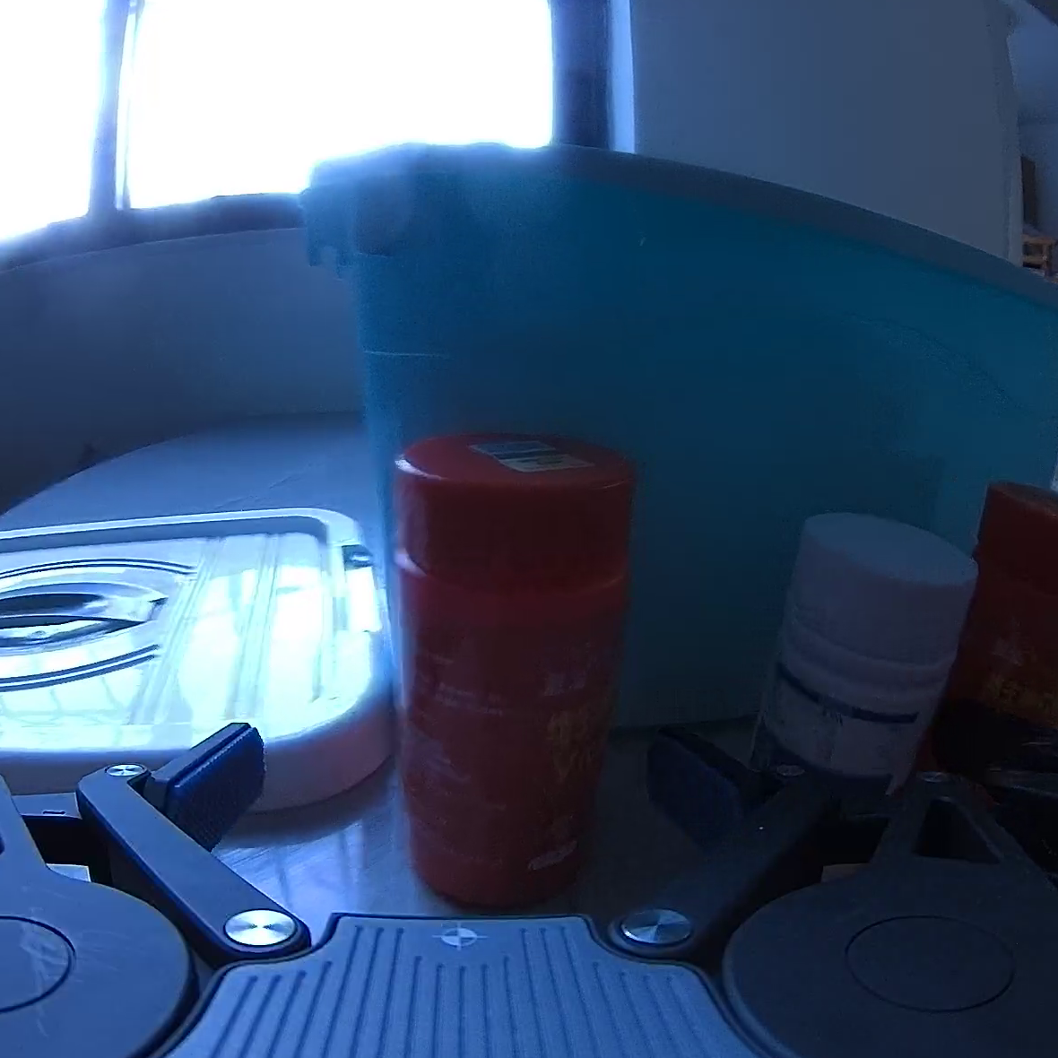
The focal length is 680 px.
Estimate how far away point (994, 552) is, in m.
0.144
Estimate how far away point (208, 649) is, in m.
0.239
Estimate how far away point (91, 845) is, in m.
0.084
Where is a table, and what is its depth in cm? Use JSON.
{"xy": [326, 838], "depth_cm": 17.8}
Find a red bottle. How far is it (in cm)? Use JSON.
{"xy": [511, 669], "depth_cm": 12.8}
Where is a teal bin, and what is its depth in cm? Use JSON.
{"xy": [739, 399], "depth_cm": 16.4}
